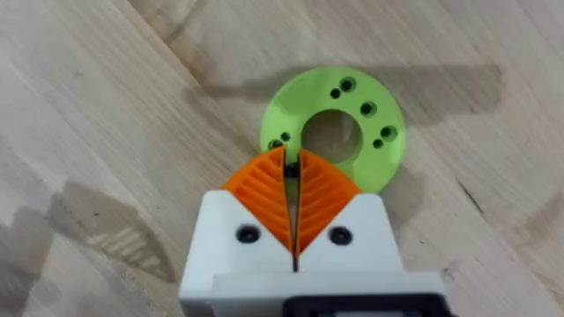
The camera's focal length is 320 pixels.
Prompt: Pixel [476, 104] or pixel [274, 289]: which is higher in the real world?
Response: The one that's higher is pixel [274, 289].

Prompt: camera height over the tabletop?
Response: The camera is 21.5 cm above the tabletop.

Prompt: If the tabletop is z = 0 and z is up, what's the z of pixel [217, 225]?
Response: Pixel [217, 225] is 10.8 cm above the tabletop.

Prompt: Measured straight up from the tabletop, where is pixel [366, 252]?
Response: Measured up from the tabletop, pixel [366, 252] is at 11.6 cm.

